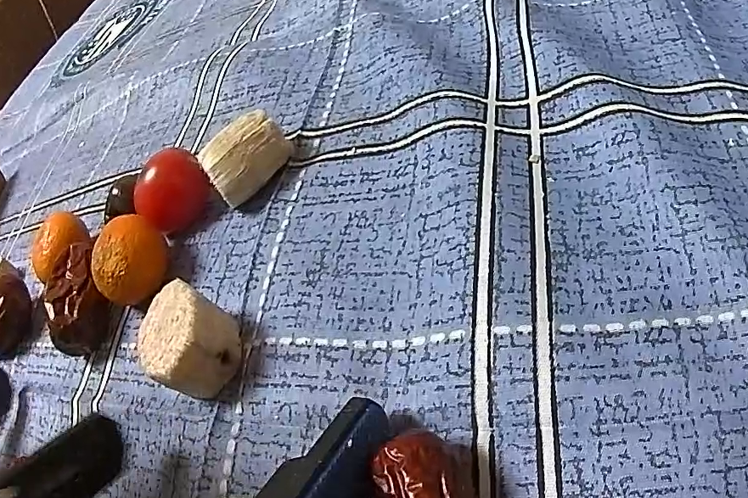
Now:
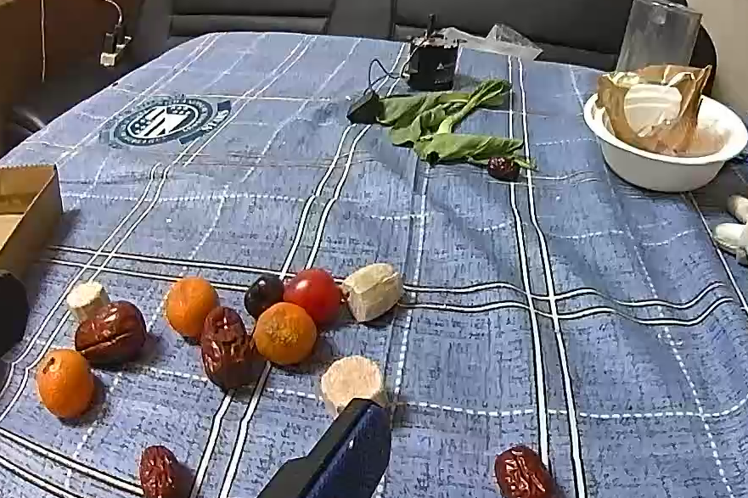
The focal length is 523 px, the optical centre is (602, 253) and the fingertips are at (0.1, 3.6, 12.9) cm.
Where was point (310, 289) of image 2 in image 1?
[157, 180]
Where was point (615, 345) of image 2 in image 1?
[641, 173]
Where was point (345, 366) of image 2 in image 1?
[163, 302]
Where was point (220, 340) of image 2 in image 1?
[54, 296]
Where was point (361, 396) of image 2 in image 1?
[173, 351]
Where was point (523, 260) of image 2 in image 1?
[492, 48]
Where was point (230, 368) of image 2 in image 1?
[73, 329]
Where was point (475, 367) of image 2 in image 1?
[380, 252]
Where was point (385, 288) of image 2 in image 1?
[249, 147]
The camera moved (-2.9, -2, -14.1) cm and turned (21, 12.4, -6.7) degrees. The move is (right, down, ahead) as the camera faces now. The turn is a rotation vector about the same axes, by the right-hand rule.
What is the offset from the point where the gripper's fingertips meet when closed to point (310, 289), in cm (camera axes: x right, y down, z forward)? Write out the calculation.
Same point in image 1: (157, 180)
Lens distortion: too large to triangulate
Depth by eye ~ 24.1 cm
Right of the camera ~ -15.2 cm
Down from the camera ~ 1.9 cm
Offset = (right, down, depth) - fingertips = (-15.2, 1.9, 24.1) - (0.1, 3.6, 12.9) = (-15.3, -1.7, 11.2) cm
If I closed now, would that point be between the fingertips? no
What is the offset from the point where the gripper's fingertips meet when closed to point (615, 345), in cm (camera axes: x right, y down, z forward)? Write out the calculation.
Same point in image 1: (641, 173)
Lens distortion: small
Without the rotation = (641, 173) rotated by (-21, -12.4, 6.7) degrees = (524, 366)
Disparity in x = 524 - 615 = -91 px
Pixels from centre = 524 - 602 = -78 px
Depth = (focal length * move right - pixels from centre * move ahead) / disparity = (523 * (-2.9) - (-78) * (-14.1)) / (-91) = (-1516.7 - 1099.8) / (-91) = -2616.5 / (-91) = 28.8 cm
Right of the camera = (x - centre x) * depth / focal length = (615 - 602) * 28.8 / 523 = 0.7 cm
Down from the camera = (y - centre y) * depth / focal length = (345 - 253) * 28.8 / 523 = 5.1 cm
Offset = (right, down, depth) - fingertips = (0.7, 5.1, 28.8) - (0.1, 3.6, 12.9) = (0.6, 1.5, 15.9) cm
If I closed now, would that point be between the fingertips? no
